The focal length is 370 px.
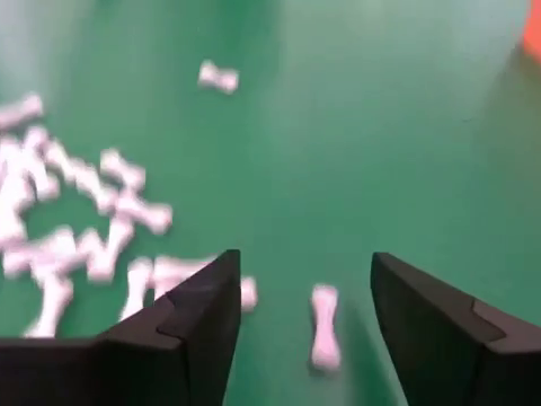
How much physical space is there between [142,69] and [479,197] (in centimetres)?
20.8

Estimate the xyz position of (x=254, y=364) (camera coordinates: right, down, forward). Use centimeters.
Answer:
(-0.5, 5.0, 11.3)

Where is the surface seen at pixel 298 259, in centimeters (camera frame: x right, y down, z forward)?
(1.0, 2.2, 13.8)

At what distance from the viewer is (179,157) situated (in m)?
0.178

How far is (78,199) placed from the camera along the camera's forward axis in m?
0.161

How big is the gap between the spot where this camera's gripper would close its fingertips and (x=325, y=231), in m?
0.039

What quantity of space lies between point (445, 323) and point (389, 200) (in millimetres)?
95

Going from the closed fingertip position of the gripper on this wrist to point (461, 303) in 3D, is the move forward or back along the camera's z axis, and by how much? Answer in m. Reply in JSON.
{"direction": "back", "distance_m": 0.039}

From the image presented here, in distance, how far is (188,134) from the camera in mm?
189

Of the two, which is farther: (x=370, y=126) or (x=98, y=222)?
(x=370, y=126)

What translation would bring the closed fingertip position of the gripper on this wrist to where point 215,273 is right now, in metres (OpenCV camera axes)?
(-0.025, -0.002, -0.022)

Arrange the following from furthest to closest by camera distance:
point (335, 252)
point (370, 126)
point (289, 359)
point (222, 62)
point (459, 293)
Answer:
point (222, 62) > point (370, 126) > point (335, 252) > point (289, 359) > point (459, 293)

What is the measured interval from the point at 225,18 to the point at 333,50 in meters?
0.095

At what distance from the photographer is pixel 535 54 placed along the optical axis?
8.96 inches

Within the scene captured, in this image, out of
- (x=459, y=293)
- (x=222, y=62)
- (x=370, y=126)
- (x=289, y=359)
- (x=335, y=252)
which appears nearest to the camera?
(x=459, y=293)

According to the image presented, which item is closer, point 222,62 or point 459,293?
point 459,293

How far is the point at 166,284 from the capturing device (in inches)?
5.11

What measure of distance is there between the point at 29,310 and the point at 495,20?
1.105 ft

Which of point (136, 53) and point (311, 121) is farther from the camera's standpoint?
point (136, 53)

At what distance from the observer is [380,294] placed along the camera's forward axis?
0.313 feet

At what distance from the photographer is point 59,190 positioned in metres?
0.165

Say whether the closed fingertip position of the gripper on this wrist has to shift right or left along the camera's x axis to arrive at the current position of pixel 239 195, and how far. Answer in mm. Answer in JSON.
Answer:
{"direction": "left", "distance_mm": 25}

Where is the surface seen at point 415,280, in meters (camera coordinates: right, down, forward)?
(0.033, 0.018, 0.082)

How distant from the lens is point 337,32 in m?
0.264

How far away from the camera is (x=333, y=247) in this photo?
0.141 metres

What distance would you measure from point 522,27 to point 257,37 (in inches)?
7.54

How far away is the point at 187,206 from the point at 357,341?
8.6 cm
